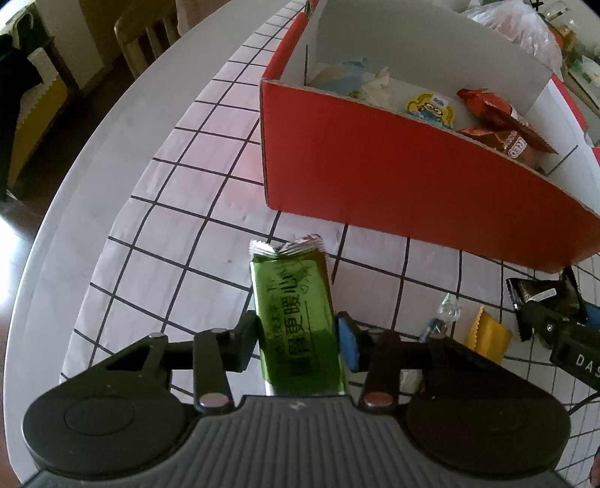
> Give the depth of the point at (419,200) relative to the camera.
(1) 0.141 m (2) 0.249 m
1
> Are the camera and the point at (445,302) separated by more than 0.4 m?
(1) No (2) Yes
1
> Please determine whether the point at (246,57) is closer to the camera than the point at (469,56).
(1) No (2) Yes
1
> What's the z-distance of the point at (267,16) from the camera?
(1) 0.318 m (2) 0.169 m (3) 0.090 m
1
